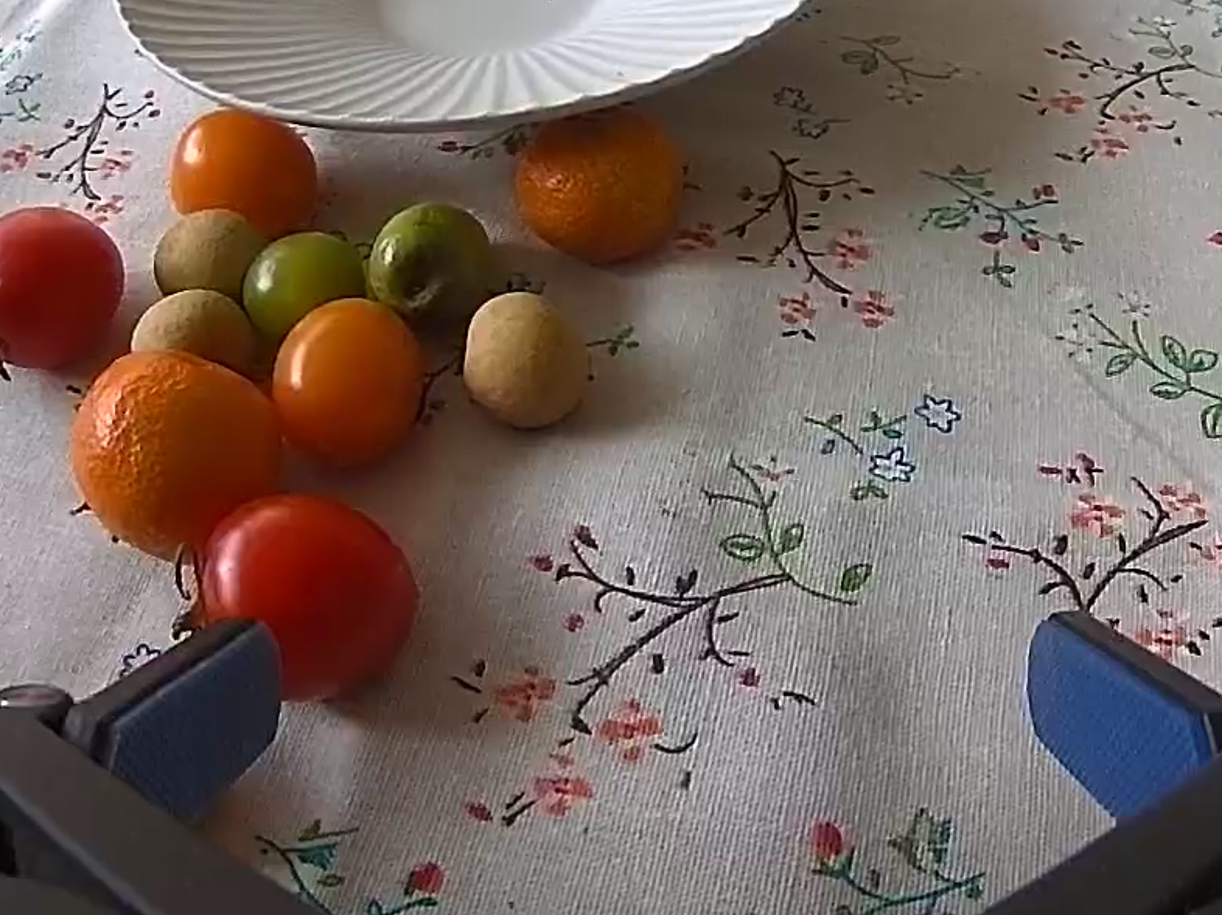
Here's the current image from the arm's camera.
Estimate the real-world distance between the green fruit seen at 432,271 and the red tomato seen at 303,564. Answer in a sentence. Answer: It comes to 2.9 in.
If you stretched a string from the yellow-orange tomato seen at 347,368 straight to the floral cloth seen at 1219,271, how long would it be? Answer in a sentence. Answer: I'd say 7.9 in.
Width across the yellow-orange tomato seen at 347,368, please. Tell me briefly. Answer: 1.2 in wide.
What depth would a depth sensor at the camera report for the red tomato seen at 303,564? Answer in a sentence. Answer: I'd say 7.3 in.
